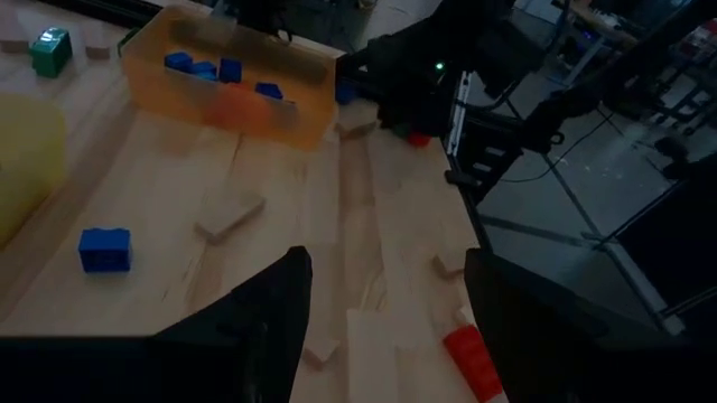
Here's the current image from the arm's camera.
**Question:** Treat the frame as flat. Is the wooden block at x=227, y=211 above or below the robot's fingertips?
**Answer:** Above.

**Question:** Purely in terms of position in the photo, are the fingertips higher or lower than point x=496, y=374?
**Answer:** Higher.

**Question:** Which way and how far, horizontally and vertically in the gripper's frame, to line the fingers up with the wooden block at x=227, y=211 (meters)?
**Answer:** 0.146 meters left / 0.076 meters down.

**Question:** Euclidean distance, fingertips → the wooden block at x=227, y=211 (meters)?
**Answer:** About 0.297 meters.

